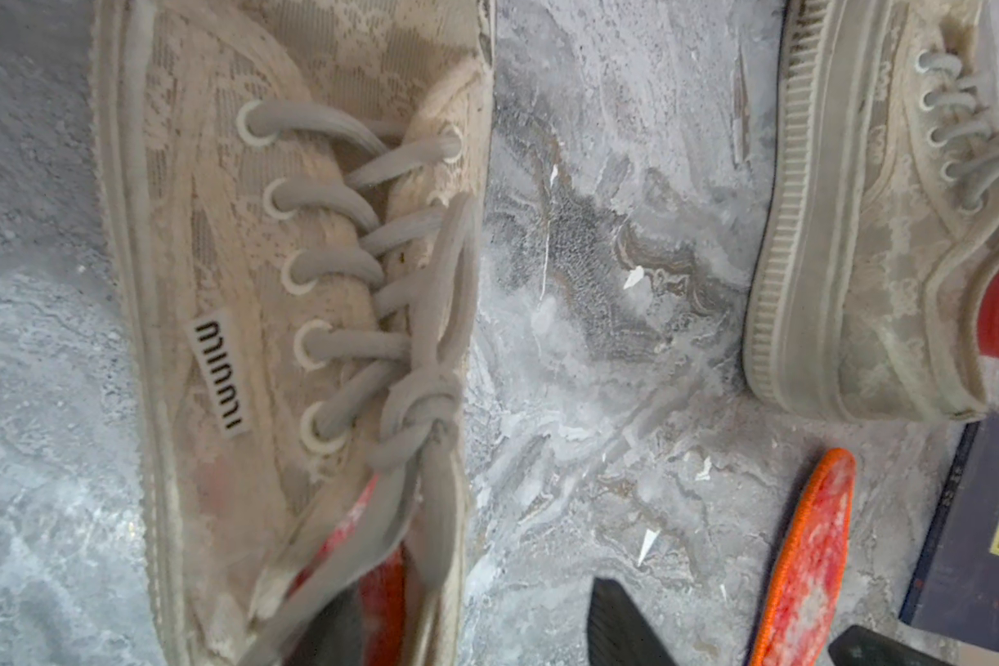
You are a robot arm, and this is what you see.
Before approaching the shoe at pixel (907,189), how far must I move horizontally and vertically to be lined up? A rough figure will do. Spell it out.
right eighteen centimetres and up two centimetres

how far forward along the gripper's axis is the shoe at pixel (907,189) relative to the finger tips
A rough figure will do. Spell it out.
seventeen centimetres

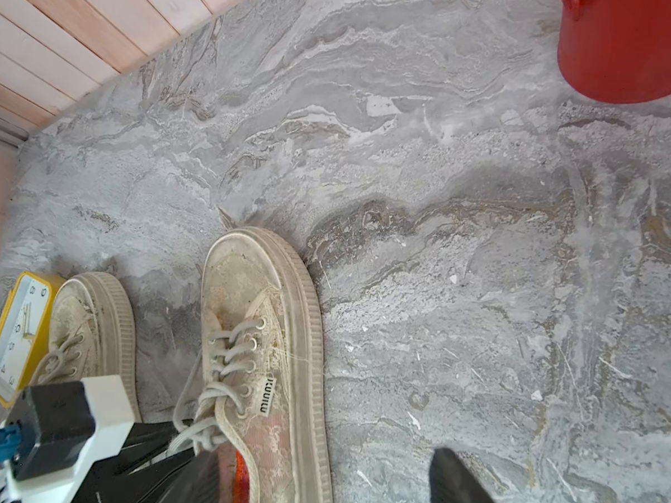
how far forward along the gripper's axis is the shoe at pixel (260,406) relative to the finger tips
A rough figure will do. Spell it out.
thirteen centimetres

